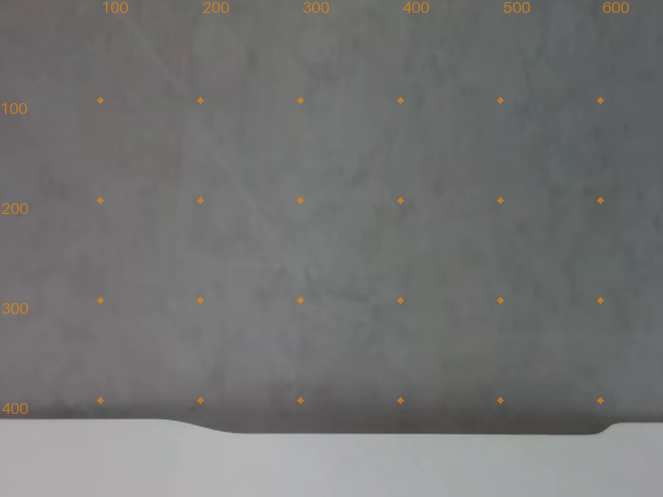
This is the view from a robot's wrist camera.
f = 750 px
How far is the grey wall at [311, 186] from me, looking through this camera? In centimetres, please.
around 52.2 centimetres
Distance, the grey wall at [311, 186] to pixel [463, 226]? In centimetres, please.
around 12.3 centimetres
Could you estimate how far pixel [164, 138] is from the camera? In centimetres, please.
around 48.2 centimetres
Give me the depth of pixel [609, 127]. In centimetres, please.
around 58.0 centimetres
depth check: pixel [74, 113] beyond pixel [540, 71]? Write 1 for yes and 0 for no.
0
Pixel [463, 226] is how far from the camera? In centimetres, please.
around 56.4 centimetres
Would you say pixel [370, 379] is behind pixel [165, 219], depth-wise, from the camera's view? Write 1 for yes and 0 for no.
1
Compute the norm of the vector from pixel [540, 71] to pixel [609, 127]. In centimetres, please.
around 7.3 centimetres
